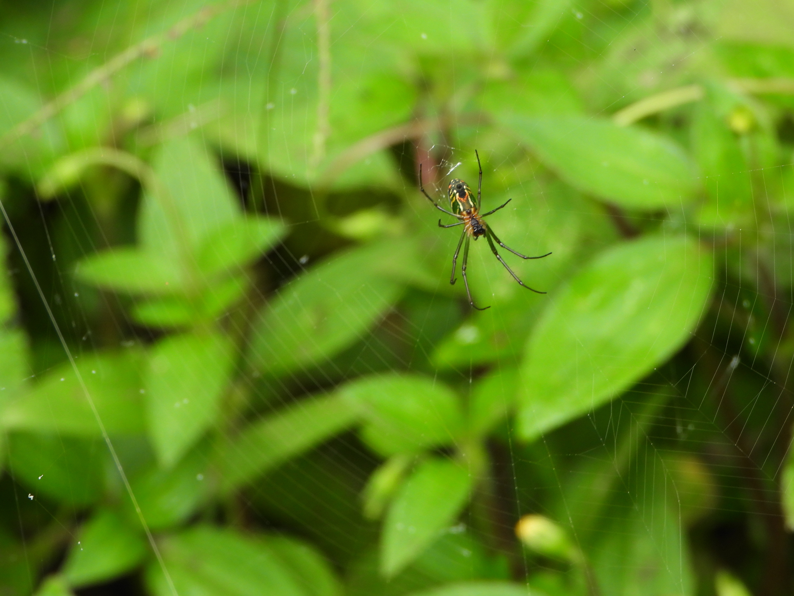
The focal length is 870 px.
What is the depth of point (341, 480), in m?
0.222
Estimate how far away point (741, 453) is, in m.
0.187
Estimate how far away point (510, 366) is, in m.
0.195
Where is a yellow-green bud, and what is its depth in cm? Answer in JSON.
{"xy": [546, 537], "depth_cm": 17.5}
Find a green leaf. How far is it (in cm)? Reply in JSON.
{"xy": [611, 327], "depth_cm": 17.5}
